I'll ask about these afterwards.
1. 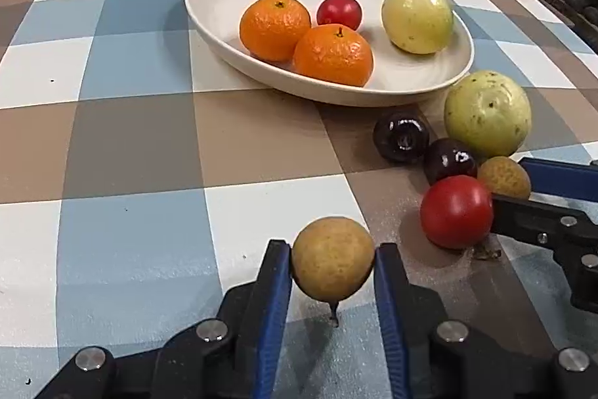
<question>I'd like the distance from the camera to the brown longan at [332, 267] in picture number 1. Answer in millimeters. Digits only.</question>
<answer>111</answer>
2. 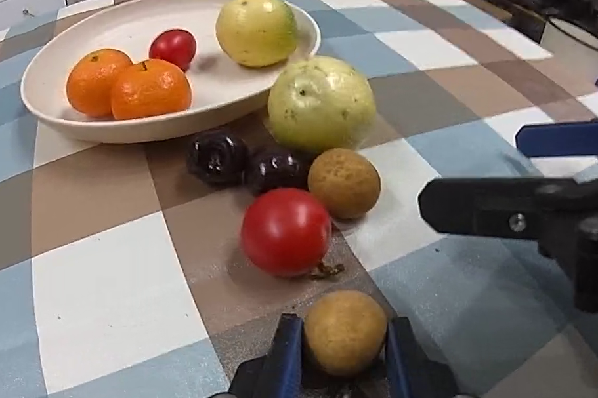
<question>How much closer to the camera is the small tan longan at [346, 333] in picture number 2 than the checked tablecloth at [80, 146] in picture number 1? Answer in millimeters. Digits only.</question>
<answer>54</answer>
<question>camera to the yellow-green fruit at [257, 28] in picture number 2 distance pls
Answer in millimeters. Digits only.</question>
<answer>210</answer>
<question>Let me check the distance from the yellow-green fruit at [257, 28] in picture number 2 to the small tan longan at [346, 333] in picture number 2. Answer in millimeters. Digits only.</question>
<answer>182</answer>
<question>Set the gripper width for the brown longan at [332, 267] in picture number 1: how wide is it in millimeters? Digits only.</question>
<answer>24</answer>
